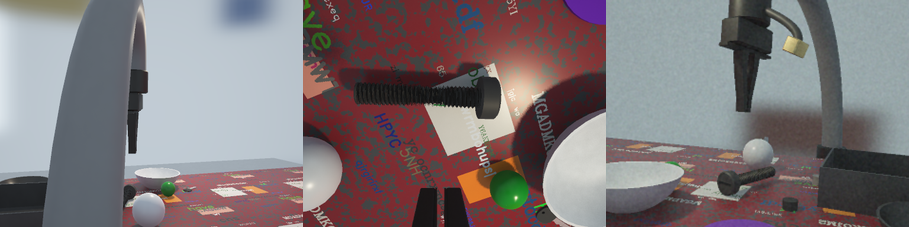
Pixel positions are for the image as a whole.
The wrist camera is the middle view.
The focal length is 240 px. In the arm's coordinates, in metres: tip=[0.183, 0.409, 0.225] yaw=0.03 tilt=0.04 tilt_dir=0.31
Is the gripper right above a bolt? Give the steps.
Bolt: at (455, 96)
Spot straight below the gripper: (435, 105)
Offset right in the picture: about 0.018 m
Offset up in the picture: about 0.018 m
Picture right, in the arm's axes = (cos(yaw), sin(yaw)) = (cos(0.03), sin(0.03)) = (1.000, 0.030)
Picture up, in the arm's axes = (-sin(yaw), cos(yaw)) = (-0.030, 1.000)
Move = offset right * picture right + offset up * picture up = 0.018 * (1.000, 0.030) + 0.018 * (-0.030, 1.000) = (0.017, 0.019) m
Goal = tip + move = (0.183, 0.409) + (0.017, 0.019) = (0.200, 0.428) m
Length of the move = sqrt(0.017^2 + 0.019^2) = 0.025 m
Lined up (within 0.02 m)? 0.025 >= 0.02, so no
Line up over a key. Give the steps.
Key: at (549, 217)
Spot straight below the gripper: (435, 105)
Offset right in the picture: about 0.141 m
Offset up in the picture: about -0.150 m
Picture right, in the arm's axes = (cos(yaw), sin(yaw)) = (cos(0.03), sin(0.03)) = (1.000, 0.030)
Picture up, in the arm's axes = (-sin(yaw), cos(yaw)) = (-0.030, 1.000)
Move = offset right * picture right + offset up * picture up = 0.141 * (1.000, 0.030) + (-0.150) * (-0.030, 1.000) = (0.145, -0.146) m
Goal = tip + move = (0.183, 0.409) + (0.145, -0.146) = (0.328, 0.263) m
Length of the move = sqrt(0.145^2 + (-0.146)^2) = 0.206 m
Already lined up (within 0.02 m)? 0.206 >= 0.02, so no
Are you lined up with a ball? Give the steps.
Ball: at (508, 189)
Spot straight below the gripper: (435, 105)
Offset right in the picture: about 0.072 m
Offset up in the picture: about -0.077 m
Picture right, in the arm's axes = (cos(yaw), sin(yaw)) = (cos(0.03), sin(0.03)) = (1.000, 0.030)
Picture up, in the arm's axes = (-sin(yaw), cos(yaw)) = (-0.030, 1.000)
Move = offset right * picture right + offset up * picture up = 0.072 * (1.000, 0.030) + (-0.077) * (-0.030, 1.000) = (0.074, -0.075) m
Goal = tip + move = (0.183, 0.409) + (0.074, -0.075) = (0.257, 0.334) m
Length of the move = sqrt(0.074^2 + (-0.075)^2) = 0.105 m
Lined up (within 0.02 m)? 0.105 >= 0.02, so no
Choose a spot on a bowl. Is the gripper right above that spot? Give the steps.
Bowl: at (580, 173)
Spot straight below the gripper: (435, 105)
Offset right in the picture: about 0.164 m
Offset up in the picture: about -0.084 m
Picture right, in the arm's axes = (cos(yaw), sin(yaw)) = (cos(0.03), sin(0.03)) = (1.000, 0.030)
Picture up, in the arm's axes = (-sin(yaw), cos(yaw)) = (-0.030, 1.000)
Move = offset right * picture right + offset up * picture up = 0.164 * (1.000, 0.030) + (-0.084) * (-0.030, 1.000) = (0.167, -0.079) m
Goal = tip + move = (0.183, 0.409) + (0.167, -0.079) = (0.350, 0.330) m
Length of the move = sqrt(0.167^2 + (-0.079)^2) = 0.185 m
Lined up (within 0.02 m)? 0.185 >= 0.02, so no
